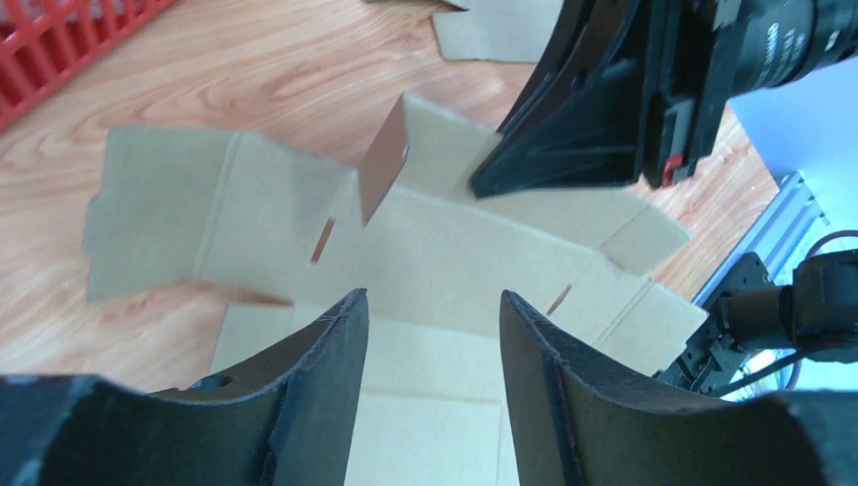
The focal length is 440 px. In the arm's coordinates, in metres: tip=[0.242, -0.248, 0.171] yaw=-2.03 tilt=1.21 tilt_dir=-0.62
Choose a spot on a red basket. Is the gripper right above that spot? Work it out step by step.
Red basket: pixel (58, 32)
Spot straight below the gripper: (334, 336)
Gap right in the picture ≈ -0.161 m
Gap up in the picture ≈ 0.137 m
Picture right, in the arm's axes = (cos(yaw), sin(yaw)) = (cos(-2.03), sin(-2.03)) = (-0.443, -0.896)
Picture up, in the arm's axes = (-sin(yaw), cos(yaw)) = (0.896, -0.443)
Move = gap right × picture right + gap up × picture up = -0.161 × (-0.443, -0.896) + 0.137 × (0.896, -0.443) = (0.194, 0.084) m
New position = tip + move = (0.242, -0.248) + (0.194, 0.084) = (0.436, -0.164) m
Length of the move = √(0.194² + 0.084²) = 0.211 m
Lined up (within 0.02 m)? 0.211 ≥ 0.02, so no
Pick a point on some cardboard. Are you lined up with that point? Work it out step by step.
Cardboard: pixel (222, 208)
Spot straight below the gripper: (334, 336)
Gap right in the picture ≈ -0.074 m
Gap up in the picture ≈ 0.051 m
Picture right, in the arm's axes = (cos(yaw), sin(yaw)) = (cos(-2.03), sin(-2.03)) = (-0.443, -0.896)
Picture up, in the arm's axes = (-sin(yaw), cos(yaw)) = (0.896, -0.443)
Move = gap right × picture right + gap up × picture up = -0.074 × (-0.443, -0.896) + 0.051 × (0.896, -0.443) = (0.078, 0.044) m
New position = tip + move = (0.242, -0.248) + (0.078, 0.044) = (0.320, -0.204) m
Length of the move = √(0.078² + 0.044²) = 0.090 m
Lined up (within 0.02 m)? 0.090 ≥ 0.02, so no
